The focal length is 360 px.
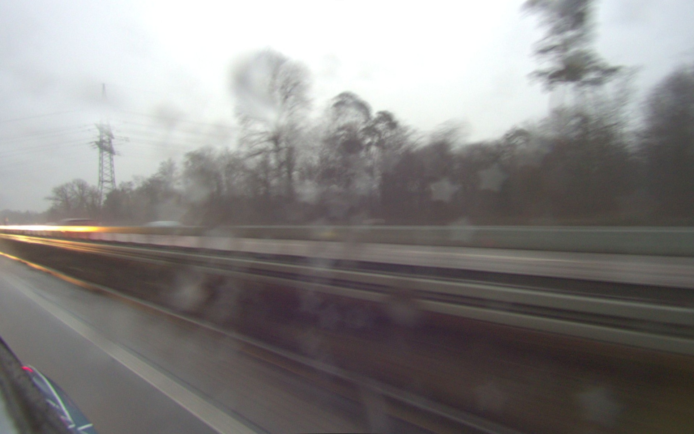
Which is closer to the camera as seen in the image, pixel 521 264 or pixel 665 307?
pixel 665 307

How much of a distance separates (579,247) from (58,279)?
11.8 meters

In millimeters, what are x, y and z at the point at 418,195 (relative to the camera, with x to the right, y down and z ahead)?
(825, -209, 3890)

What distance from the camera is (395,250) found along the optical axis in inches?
166

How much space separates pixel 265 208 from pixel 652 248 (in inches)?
1996

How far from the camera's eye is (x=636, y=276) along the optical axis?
9.60 feet

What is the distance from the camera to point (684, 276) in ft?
8.85

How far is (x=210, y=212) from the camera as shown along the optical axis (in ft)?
179

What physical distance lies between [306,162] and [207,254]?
4493 centimetres

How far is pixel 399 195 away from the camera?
3968 millimetres

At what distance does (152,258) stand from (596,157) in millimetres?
39616

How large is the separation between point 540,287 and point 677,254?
3.03 feet

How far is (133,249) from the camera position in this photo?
345 inches

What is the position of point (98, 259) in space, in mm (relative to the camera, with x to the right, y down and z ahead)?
(-7699, 1335, 11412)

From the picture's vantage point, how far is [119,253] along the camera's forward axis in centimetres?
932

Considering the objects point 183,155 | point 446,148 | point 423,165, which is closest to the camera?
point 423,165

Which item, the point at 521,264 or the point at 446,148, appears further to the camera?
the point at 446,148

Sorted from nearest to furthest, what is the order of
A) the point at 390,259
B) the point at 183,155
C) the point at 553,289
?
1. the point at 553,289
2. the point at 390,259
3. the point at 183,155

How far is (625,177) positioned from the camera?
9.53 ft

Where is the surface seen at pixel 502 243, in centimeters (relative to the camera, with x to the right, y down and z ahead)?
(148, 24, 330)

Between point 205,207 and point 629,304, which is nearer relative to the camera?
point 629,304

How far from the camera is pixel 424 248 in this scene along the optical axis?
3.89m

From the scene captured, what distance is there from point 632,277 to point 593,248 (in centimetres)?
40
